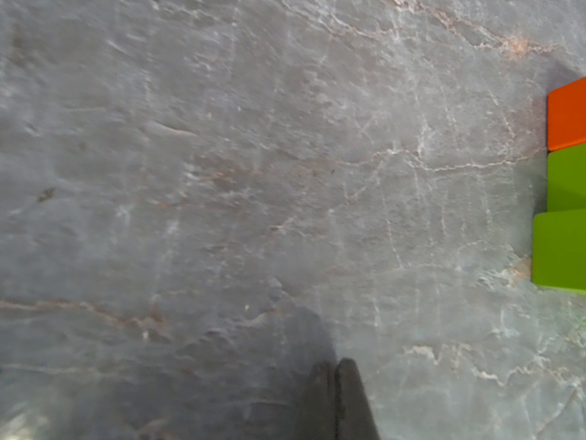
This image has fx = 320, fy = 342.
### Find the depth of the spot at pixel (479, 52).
0.133 meters

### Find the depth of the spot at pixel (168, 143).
0.095 meters

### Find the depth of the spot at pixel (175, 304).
0.093 meters

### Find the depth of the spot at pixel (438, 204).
0.120 meters

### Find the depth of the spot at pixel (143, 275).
0.091 meters

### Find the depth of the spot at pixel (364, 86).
0.115 meters

